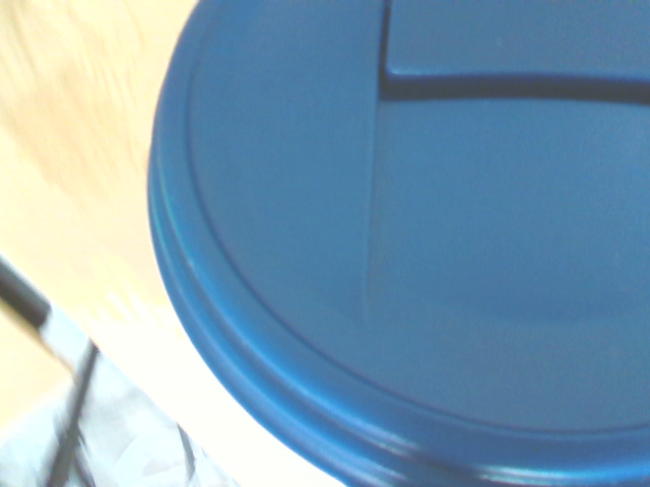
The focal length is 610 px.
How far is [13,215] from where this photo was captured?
1.111 feet

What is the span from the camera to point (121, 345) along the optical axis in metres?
0.382

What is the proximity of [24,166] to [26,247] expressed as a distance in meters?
0.050

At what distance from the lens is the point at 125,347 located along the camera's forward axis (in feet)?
1.256

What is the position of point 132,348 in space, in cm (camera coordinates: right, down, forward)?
(-12.0, 6.8, 38.4)

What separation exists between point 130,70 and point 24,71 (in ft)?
0.165

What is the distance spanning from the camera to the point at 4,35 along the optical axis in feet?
0.965

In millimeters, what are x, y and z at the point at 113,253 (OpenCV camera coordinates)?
(-122, 9, 355)

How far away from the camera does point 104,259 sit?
1.169 ft

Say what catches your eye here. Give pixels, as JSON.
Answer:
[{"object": "blue lid", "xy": [406, 253]}]

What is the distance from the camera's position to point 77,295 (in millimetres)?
367

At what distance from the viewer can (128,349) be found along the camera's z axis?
384 mm

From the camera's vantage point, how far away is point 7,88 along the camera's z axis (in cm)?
30.5

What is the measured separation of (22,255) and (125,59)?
5.17 inches
